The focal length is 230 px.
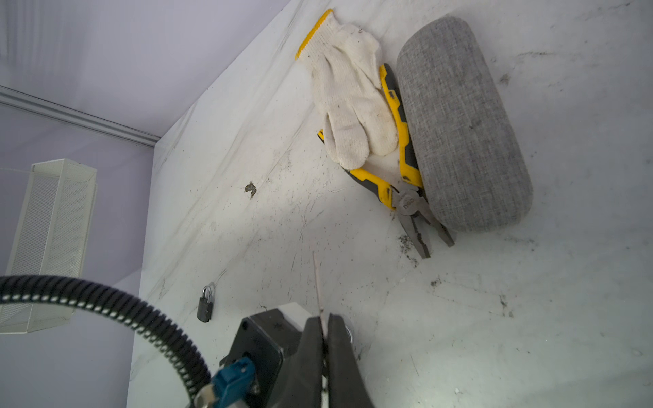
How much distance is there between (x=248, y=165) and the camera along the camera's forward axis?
14.85 inches

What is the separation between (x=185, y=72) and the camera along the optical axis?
1.731 ft

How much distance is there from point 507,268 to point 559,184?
0.06 m

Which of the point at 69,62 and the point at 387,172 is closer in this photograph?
the point at 387,172

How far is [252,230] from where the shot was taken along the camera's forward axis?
0.34 metres

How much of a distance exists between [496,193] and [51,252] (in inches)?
28.62

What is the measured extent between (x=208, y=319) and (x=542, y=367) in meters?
0.41

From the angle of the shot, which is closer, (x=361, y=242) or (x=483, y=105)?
(x=483, y=105)

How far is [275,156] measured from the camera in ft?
1.10

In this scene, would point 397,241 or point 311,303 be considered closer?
point 397,241

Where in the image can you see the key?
[316, 279]

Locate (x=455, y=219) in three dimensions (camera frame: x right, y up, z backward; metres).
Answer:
(0.090, -0.014, -0.155)

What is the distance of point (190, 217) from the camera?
486 mm

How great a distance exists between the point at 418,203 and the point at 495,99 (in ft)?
0.27

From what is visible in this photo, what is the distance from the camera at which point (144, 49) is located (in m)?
0.47

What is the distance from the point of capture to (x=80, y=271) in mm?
506

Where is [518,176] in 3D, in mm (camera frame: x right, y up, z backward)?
(116, 12, -136)

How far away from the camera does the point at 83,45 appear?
45.3 cm
